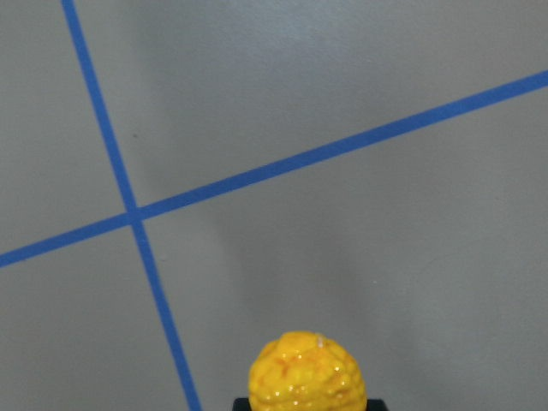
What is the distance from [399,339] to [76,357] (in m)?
0.250

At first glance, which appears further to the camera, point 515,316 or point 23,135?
point 23,135

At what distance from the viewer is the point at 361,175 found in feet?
0.913

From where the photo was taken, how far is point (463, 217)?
27.0 centimetres

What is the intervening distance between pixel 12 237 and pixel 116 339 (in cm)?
11.9

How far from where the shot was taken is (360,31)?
0.274 m

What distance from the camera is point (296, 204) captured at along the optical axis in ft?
0.937

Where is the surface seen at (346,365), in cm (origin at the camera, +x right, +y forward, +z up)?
(2.5, 13.9, -5.7)

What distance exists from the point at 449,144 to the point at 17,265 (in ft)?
1.125

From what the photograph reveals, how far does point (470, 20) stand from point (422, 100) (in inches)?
2.39

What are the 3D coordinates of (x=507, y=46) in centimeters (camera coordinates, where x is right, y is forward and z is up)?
(15.5, 26.2, 10.5)

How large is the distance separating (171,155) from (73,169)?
81 millimetres

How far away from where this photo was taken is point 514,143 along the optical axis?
264mm

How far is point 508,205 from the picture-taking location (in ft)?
0.873

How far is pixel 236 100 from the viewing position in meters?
0.288

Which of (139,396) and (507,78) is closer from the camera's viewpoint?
(507,78)

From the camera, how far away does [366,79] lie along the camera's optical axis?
27.5cm

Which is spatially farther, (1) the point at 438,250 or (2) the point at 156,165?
(2) the point at 156,165

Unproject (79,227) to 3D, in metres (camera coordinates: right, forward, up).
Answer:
(-0.153, 0.309, -0.018)

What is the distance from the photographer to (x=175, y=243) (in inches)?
11.79

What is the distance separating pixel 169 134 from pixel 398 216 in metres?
0.177
